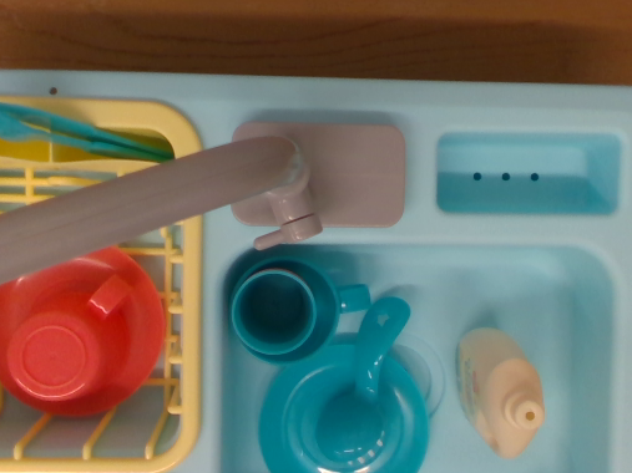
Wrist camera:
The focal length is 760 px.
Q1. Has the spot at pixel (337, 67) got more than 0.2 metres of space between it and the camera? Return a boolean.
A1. true

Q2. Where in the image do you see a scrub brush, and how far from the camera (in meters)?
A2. This photo doesn't show any scrub brush.

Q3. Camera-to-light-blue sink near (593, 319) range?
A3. about 0.410 metres

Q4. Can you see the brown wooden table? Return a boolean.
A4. true

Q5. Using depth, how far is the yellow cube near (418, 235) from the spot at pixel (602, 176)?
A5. I can't find the yellow cube in this picture.

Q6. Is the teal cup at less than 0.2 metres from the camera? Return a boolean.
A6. false

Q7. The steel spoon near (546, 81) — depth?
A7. No steel spoon in view, so I can't say.

